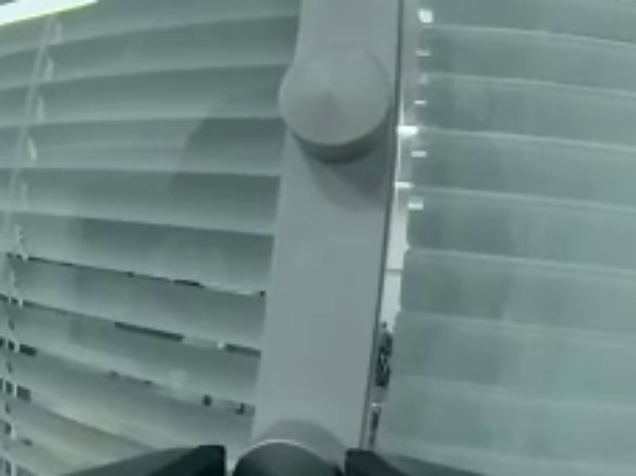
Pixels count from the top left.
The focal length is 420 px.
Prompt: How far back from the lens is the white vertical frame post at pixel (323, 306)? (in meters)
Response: ~0.115 m

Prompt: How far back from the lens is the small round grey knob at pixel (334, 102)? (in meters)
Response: ~0.105 m

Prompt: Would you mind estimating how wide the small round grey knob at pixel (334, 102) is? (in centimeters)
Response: ~2.9 cm

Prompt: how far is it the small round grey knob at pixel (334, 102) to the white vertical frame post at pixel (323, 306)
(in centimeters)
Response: ~5.4 cm

